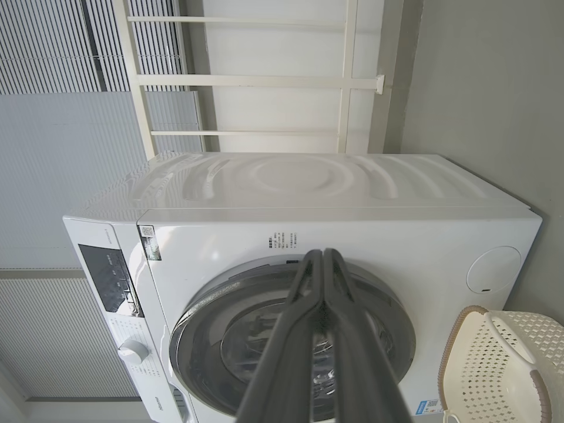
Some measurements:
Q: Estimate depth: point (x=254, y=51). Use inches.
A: 43.5 inches or so.
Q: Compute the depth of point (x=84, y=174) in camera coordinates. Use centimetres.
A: Approximately 125.7 centimetres.
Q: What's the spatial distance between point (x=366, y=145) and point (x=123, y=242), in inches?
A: ~42.0 inches
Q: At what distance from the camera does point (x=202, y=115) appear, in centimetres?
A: Maybe 120.9 centimetres.
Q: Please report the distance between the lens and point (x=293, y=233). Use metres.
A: Approximately 0.445 metres.
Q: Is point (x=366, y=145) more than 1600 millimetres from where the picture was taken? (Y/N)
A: N.
